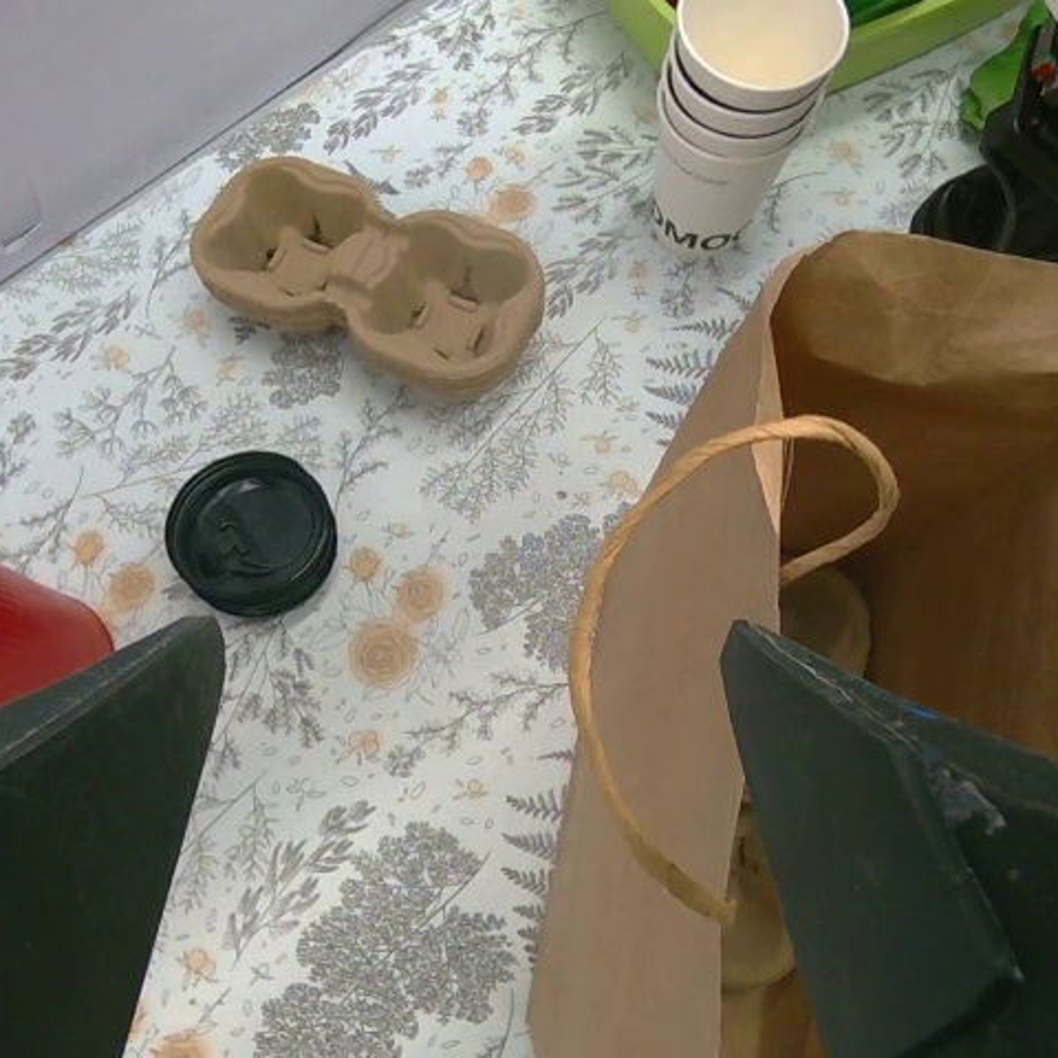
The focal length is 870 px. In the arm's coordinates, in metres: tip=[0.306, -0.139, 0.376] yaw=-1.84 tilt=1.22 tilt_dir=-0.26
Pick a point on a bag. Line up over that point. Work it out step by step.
Bag: at (1030, 395)
Going straight down, the gripper lands at: (490, 779)
Offset right in the picture: about 0.166 m
Offset up in the picture: about 0.097 m
Picture right, in the arm's axes = (cos(yaw), sin(yaw)) = (cos(-1.84), sin(-1.84)) = (-0.266, -0.964)
Picture up, in the arm's axes = (-sin(yaw), cos(yaw)) = (0.964, -0.266)
Move = offset right * picture right + offset up * picture up = 0.166 * (-0.266, -0.964) + 0.097 * (0.964, -0.266) = (0.049, -0.186) m
Target = tip + move = (0.306, -0.139) + (0.049, -0.186) = (0.355, -0.325) m
Distance to move = sqrt(0.049^2 + (-0.186)^2) = 0.192 m
Lined up before moving (within 0.02 m)? 0.192 >= 0.02, so no
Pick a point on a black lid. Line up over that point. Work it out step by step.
Black lid: at (250, 527)
Going straight down, the gripper lands at: (490, 779)
Offset right in the picture: about -0.138 m
Offset up in the picture: about 0.135 m
Picture right, in the arm's axes = (cos(yaw), sin(yaw)) = (cos(-1.84), sin(-1.84)) = (-0.266, -0.964)
Picture up, in the arm's axes = (-sin(yaw), cos(yaw)) = (0.964, -0.266)
Move = offset right * picture right + offset up * picture up = -0.138 * (-0.266, -0.964) + 0.135 * (0.964, -0.266) = (0.167, 0.097) m
Target = tip + move = (0.306, -0.139) + (0.167, 0.097) = (0.473, -0.042) m
Distance to move = sqrt(0.167^2 + 0.097^2) = 0.193 m
Lined up before moving (within 0.02 m)? 0.193 >= 0.02, so no
